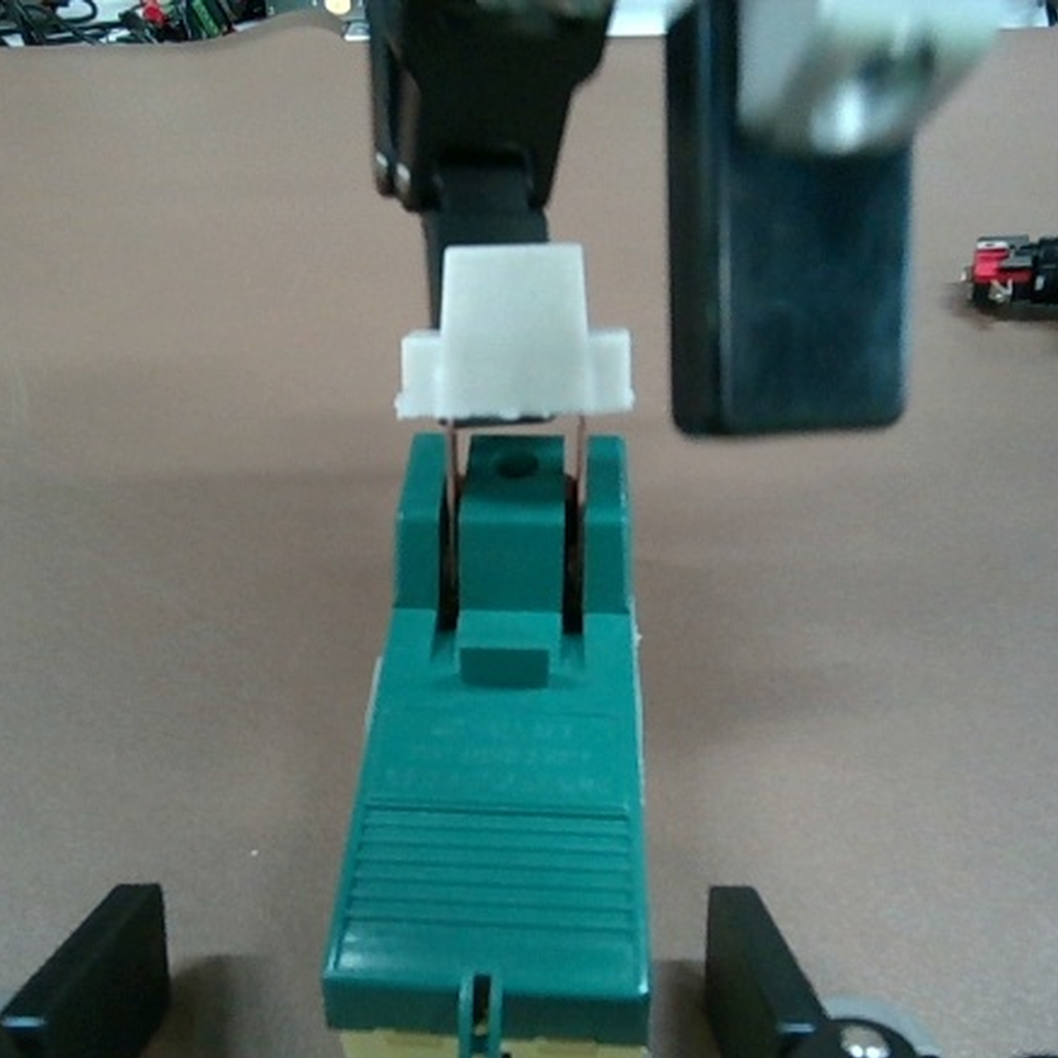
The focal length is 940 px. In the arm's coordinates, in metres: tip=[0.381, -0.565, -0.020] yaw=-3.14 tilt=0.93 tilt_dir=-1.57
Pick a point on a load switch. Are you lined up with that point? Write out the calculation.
Load switch: at (501, 798)
Spot straight below the gripper: (436, 944)
Offset right in the picture: about 0.012 m
Offset up in the picture: about 0.002 m
Picture right, in the arm's axes = (cos(yaw), sin(yaw)) = (cos(-3.14), sin(-3.14)) = (-1.000, -0.002)
Picture up, in the arm's axes = (-sin(yaw), cos(yaw)) = (0.002, -1.000)
Move = offset right * picture right + offset up * picture up = 0.012 * (-1.000, -0.002) + 0.002 * (0.002, -1.000) = (-0.012, -0.002) m
New position = tip + move = (0.381, -0.565) + (-0.012, -0.002) = (0.369, -0.567) m
Distance to move = sqrt((-0.012)^2 + (-0.002)^2) = 0.012 m
Lined up (within 0.02 m)? 0.012 < 0.02, so yes
